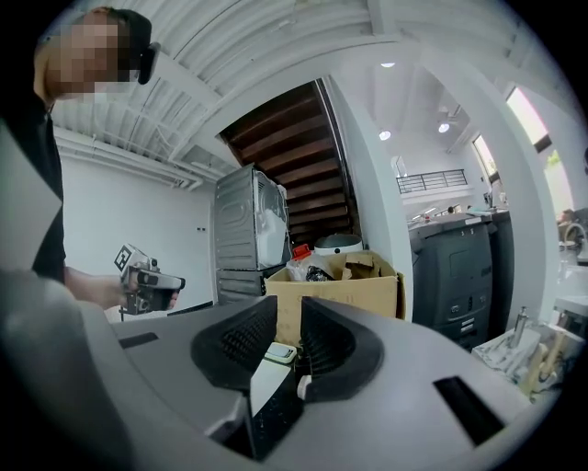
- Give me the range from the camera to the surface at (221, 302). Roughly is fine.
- Approximately 1.07 metres.
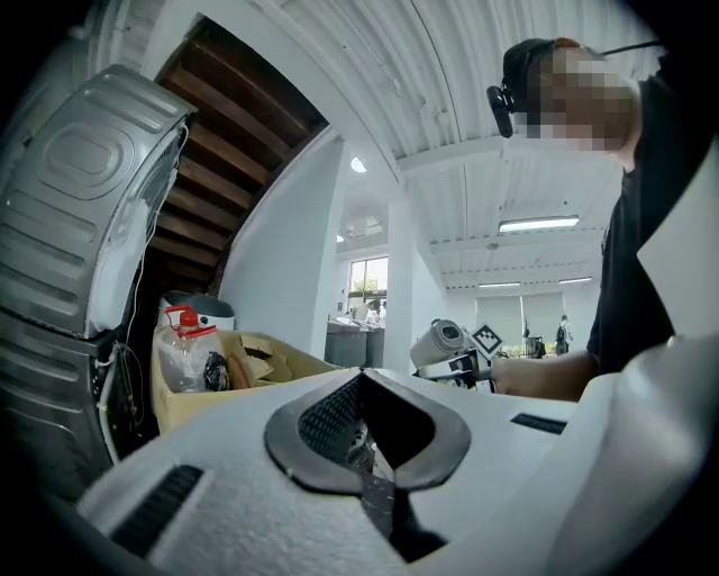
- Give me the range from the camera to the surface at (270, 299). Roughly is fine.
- Approximately 1.03 metres.
